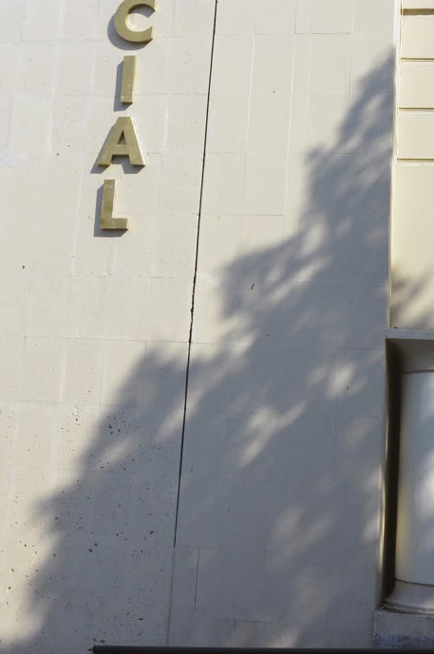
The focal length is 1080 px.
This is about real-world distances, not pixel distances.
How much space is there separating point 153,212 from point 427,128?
3.10m

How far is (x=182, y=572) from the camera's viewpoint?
414 inches

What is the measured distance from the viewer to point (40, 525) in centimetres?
1093

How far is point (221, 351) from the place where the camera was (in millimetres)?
10702

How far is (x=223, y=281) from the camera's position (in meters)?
10.8

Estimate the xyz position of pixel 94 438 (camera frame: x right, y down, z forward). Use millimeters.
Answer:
(-1186, 1062, 10889)

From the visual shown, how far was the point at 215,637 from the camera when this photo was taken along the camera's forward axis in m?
10.4

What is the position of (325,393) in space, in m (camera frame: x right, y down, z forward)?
(1.03, 0.62, 10.42)

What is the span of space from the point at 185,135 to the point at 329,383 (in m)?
2.96

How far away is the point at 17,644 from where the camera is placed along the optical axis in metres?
10.9

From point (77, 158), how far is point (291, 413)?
3509 millimetres

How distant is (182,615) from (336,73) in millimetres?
5455

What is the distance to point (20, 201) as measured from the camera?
11475 millimetres

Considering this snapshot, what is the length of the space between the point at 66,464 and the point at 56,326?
1.37 m

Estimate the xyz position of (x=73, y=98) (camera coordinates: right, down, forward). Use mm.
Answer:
(-1540, -2447, 11484)

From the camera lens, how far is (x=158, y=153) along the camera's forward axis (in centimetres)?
1114

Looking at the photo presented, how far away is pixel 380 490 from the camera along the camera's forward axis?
10.2m

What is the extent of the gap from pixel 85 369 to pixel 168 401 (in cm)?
92
